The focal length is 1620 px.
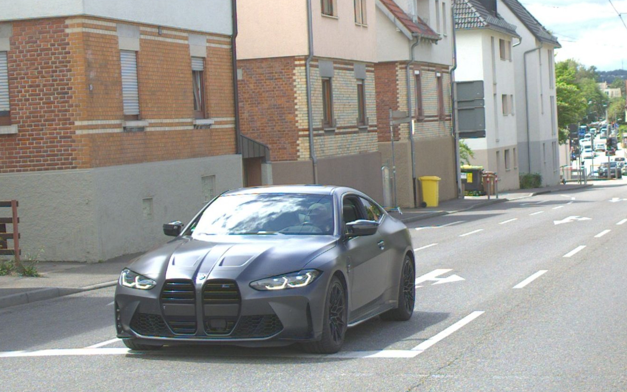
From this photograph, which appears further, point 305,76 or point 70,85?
point 305,76

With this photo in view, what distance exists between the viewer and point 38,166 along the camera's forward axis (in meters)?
28.7

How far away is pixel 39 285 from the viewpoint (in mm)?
23887

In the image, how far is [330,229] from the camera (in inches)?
584

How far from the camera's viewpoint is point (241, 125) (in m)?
36.1

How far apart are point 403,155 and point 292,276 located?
1692 inches

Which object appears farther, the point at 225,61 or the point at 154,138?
the point at 225,61

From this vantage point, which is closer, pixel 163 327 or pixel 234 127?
pixel 163 327

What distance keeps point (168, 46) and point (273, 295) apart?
19107 millimetres

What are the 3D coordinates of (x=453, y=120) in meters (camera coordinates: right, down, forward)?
(5.36, -2.86, 61.83)

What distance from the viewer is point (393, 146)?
5601 cm

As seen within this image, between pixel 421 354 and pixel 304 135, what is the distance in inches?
1167

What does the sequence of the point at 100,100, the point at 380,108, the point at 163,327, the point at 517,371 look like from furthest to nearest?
the point at 380,108 > the point at 100,100 > the point at 163,327 > the point at 517,371

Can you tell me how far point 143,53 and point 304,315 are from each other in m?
18.1

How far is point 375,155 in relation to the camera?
4819 centimetres

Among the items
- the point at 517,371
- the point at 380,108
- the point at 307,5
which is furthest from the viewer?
the point at 380,108

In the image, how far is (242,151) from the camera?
119 feet

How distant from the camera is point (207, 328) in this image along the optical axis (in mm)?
13143

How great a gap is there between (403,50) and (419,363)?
4334 centimetres

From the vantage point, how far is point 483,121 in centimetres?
6397

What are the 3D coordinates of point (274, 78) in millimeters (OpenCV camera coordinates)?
(-1055, -3123, 43165)

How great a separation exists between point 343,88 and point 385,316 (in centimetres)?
3083

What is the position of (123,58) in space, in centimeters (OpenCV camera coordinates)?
(-346, -248, 2933)
